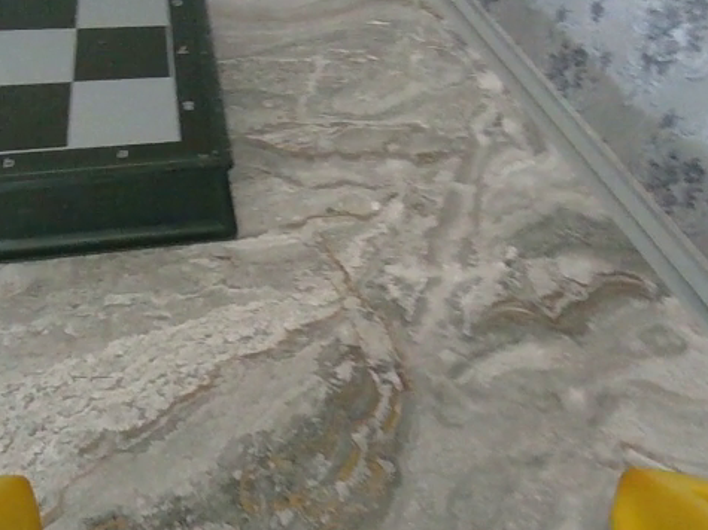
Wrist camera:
The separation between the fingertips and the chessboard at (32, 101) measures 207 mm.
